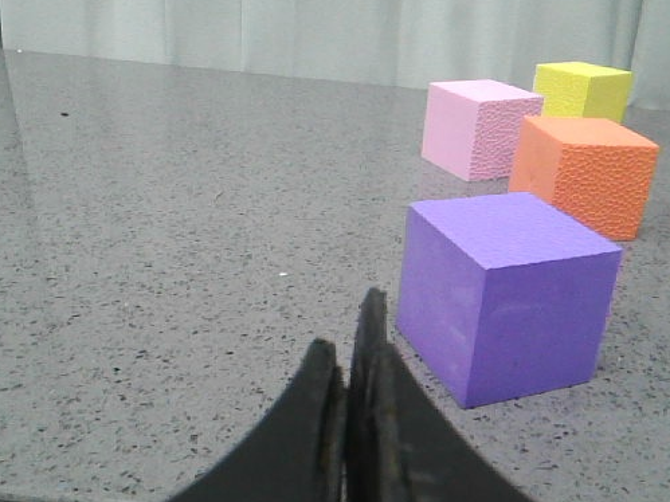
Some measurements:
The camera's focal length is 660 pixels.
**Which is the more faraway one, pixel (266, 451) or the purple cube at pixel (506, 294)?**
The purple cube at pixel (506, 294).

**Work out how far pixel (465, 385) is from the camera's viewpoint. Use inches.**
9 inches.

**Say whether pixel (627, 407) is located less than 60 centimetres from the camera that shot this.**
Yes.

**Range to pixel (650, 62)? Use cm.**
72 centimetres.

